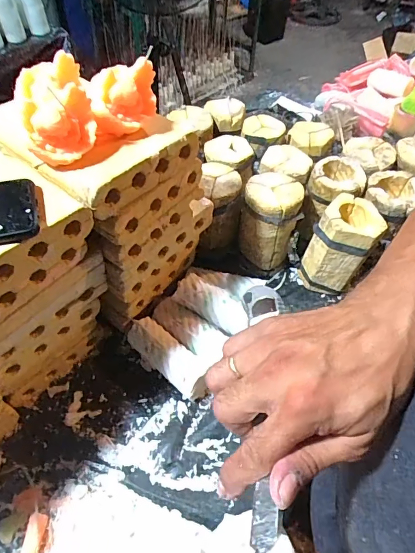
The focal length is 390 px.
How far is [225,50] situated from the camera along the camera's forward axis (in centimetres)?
235.8

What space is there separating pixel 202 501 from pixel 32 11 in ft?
4.957

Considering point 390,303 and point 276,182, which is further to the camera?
point 276,182

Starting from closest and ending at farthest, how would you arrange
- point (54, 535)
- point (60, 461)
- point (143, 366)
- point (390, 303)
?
point (390, 303) → point (54, 535) → point (60, 461) → point (143, 366)

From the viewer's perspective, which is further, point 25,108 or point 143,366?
point 143,366

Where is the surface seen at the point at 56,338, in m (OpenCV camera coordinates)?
(-0.202, 0.083, 0.515)

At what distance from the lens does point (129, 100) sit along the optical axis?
0.399m

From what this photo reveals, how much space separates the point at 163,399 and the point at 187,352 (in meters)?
0.075

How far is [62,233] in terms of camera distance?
0.370 meters

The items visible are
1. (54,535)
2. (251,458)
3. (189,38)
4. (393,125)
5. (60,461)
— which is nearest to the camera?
(251,458)

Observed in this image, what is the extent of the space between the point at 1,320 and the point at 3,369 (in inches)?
4.21

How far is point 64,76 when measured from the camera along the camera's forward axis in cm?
39.4

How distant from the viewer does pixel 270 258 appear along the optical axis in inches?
25.98

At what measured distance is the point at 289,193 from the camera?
0.603 meters

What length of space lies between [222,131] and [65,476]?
625 mm

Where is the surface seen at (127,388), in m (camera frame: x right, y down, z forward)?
(-0.120, 0.168, 0.577)

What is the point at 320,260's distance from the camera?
613 millimetres

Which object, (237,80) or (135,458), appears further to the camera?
(237,80)

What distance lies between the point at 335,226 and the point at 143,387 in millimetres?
370

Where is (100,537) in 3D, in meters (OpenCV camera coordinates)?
(-0.125, 0.306, 0.451)

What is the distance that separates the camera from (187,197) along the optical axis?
19.97 inches

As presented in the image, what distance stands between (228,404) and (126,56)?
204.0 centimetres

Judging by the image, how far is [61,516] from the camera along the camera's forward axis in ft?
1.542
